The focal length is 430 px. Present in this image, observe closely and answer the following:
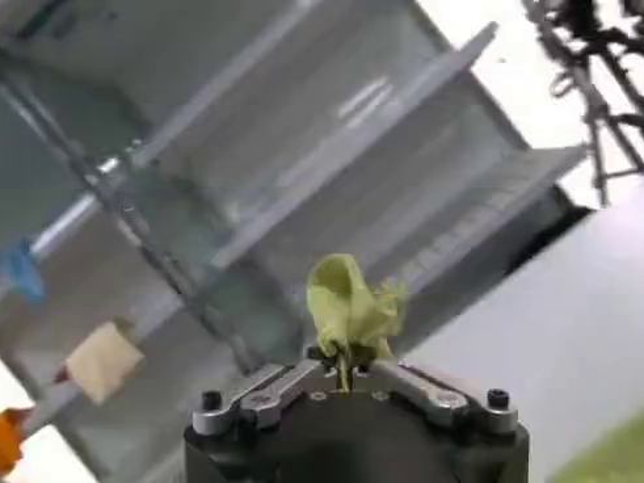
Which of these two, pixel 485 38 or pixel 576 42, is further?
pixel 576 42

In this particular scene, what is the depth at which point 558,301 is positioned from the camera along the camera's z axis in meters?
0.491

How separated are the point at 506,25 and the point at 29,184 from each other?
1681 millimetres

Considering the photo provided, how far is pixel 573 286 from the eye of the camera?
495 millimetres

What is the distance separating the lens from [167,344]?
1.519m

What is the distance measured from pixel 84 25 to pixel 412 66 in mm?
986

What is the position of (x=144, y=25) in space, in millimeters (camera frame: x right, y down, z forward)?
(-543, -660, 1315)

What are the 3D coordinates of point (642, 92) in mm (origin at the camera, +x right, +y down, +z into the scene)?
(811, -377, 1107)

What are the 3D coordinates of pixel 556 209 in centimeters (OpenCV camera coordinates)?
(74.7, -10.2, 138.6)

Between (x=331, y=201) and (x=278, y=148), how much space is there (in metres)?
0.248

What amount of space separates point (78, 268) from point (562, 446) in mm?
1582

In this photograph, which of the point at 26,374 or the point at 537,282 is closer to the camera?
the point at 537,282

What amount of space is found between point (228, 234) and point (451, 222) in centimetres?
71.5

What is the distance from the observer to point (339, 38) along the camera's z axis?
1398mm

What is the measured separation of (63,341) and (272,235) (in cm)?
88.1

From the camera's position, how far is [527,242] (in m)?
1.396

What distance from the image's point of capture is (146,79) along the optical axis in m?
1.430

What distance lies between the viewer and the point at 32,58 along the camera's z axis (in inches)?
48.29

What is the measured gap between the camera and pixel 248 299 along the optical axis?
121.4 cm

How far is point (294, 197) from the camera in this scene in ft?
3.495

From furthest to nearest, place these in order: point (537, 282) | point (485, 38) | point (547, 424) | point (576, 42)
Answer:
1. point (576, 42)
2. point (485, 38)
3. point (537, 282)
4. point (547, 424)

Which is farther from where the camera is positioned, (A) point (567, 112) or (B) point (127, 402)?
(B) point (127, 402)

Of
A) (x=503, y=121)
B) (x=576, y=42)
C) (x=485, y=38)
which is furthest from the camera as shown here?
(x=503, y=121)
